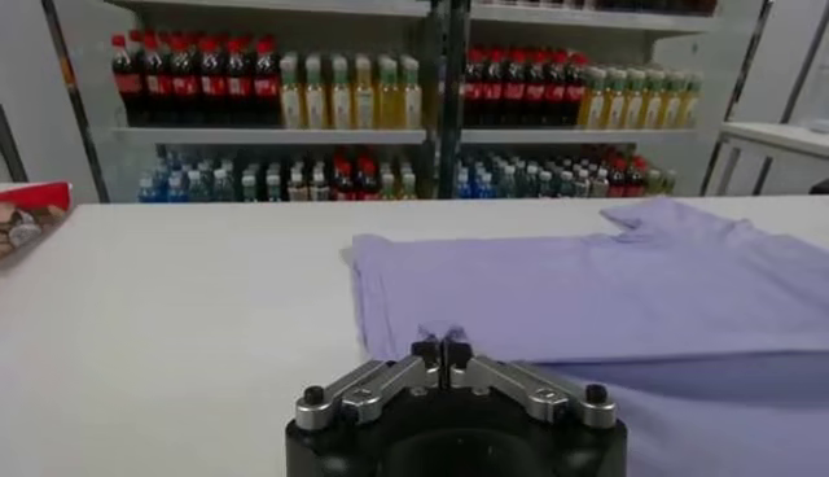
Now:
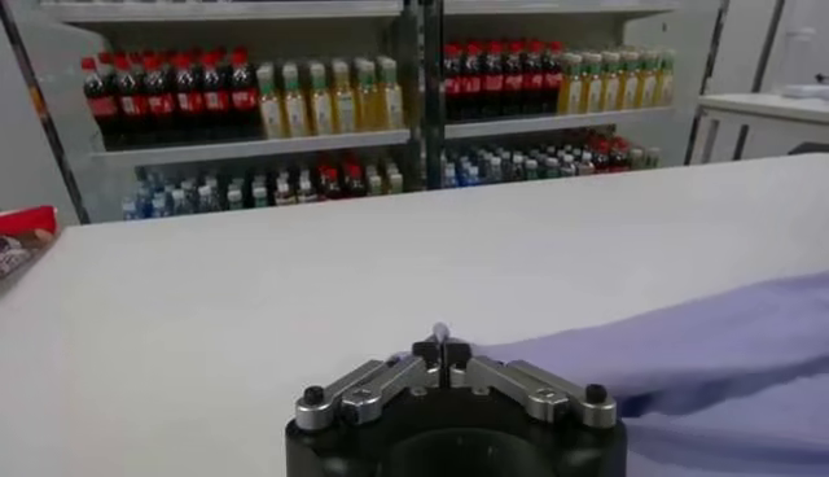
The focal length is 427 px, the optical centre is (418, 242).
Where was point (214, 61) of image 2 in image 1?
[240, 48]
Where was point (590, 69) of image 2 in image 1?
[613, 85]
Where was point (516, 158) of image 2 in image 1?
[530, 168]
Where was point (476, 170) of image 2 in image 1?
[489, 177]
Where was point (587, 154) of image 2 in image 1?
[603, 171]
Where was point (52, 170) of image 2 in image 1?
[77, 139]
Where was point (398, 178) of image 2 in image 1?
[411, 177]
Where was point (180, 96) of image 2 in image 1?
[204, 79]
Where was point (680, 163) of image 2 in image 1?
[698, 190]
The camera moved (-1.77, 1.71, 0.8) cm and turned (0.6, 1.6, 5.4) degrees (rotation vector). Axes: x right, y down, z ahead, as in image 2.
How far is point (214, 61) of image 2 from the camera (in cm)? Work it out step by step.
In image 1: (240, 48)
Lens distortion: small
Without the rotation = (240, 48) rotated by (-0.6, -1.6, -5.4) degrees = (209, 69)
Disparity in y = 69 - 61 = 8 px, too small to triangulate
Estimated depth ≈ 111.3 cm
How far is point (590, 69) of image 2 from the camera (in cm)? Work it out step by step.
In image 1: (613, 85)
Lens distortion: small
Without the rotation = (613, 85) rotated by (-0.6, -1.6, -5.4) degrees = (583, 75)
Disparity in x = 583 - 590 = -7 px, too small to triangulate
Estimated depth ≈ 142.0 cm
